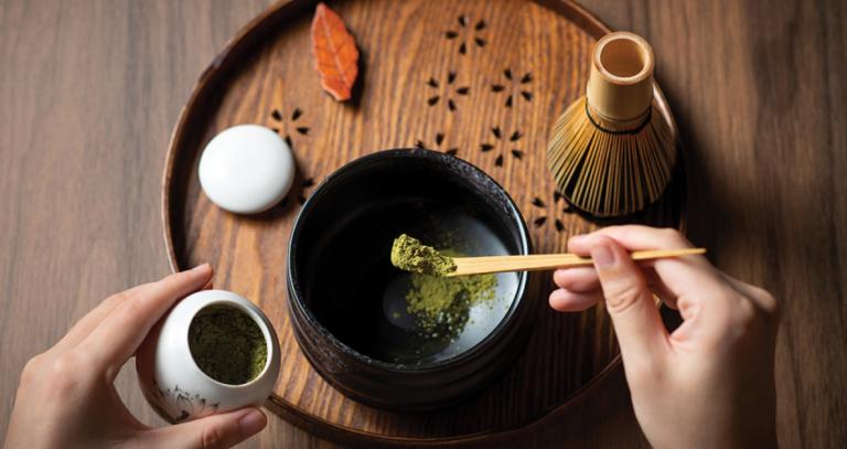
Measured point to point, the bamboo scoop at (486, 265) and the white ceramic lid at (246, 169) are 15.4 cm apart.
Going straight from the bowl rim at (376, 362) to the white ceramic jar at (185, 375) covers 9.0 cm.
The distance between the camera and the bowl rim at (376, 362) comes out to 61.9 cm.
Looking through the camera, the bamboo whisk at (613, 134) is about 65.8 cm away.
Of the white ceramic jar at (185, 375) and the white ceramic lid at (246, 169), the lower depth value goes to the white ceramic jar.
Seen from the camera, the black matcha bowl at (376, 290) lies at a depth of 71.5 cm.
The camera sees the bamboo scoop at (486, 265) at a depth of 63.5 cm.
